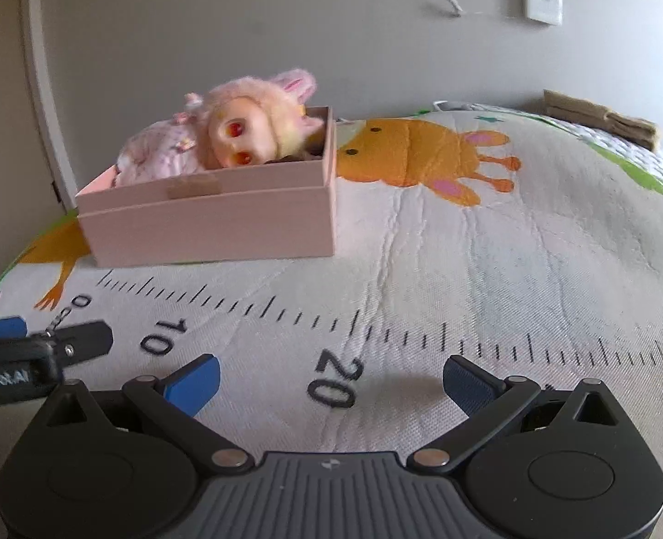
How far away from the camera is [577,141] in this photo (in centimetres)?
37.3

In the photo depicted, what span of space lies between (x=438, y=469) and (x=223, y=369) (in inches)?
5.29

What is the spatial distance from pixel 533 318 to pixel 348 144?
307 mm

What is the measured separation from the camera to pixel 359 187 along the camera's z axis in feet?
1.060

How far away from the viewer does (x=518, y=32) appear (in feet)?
2.518

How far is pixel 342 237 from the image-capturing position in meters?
0.254

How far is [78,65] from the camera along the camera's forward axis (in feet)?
2.986

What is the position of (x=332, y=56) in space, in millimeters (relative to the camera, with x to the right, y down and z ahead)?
(3, -642, 904)

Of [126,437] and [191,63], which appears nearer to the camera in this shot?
[126,437]

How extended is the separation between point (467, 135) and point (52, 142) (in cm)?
156.7

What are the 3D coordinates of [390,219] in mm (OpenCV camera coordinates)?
(47, -40, 272)

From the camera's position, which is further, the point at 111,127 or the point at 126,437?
the point at 111,127

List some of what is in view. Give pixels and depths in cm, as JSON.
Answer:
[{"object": "play mat", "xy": [486, 251], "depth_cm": 23.1}, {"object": "pink box", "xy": [215, 221], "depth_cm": 21.8}, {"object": "pink dress", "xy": [158, 151], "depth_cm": 23.7}]

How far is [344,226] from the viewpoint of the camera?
0.869 feet

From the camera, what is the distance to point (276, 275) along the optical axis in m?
0.222

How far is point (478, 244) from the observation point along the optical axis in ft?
0.783

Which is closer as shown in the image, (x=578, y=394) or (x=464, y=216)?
(x=578, y=394)

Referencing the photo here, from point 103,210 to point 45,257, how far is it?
14.4cm
